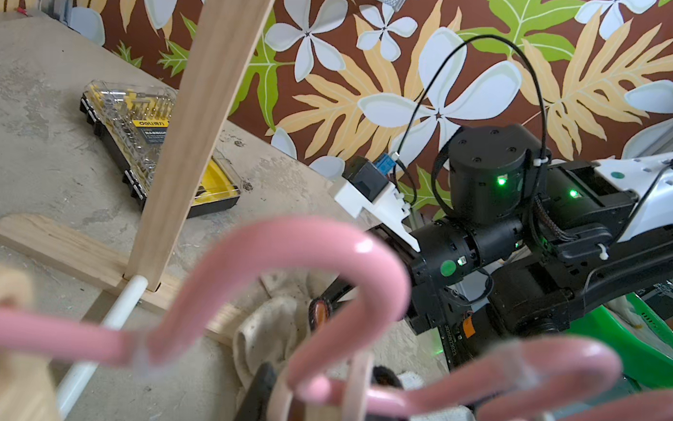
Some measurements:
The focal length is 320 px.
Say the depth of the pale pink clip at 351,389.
2.9 in from the camera.
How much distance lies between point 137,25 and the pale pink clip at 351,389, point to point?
roughly 26.5 in
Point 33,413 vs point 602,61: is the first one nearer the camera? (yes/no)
yes
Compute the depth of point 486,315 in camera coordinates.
About 17.9 in from the camera.
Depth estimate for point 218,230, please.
14.6 in from the camera.
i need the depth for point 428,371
Maybe 16.5 in.
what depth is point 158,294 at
Somewhere near 10.6 in.
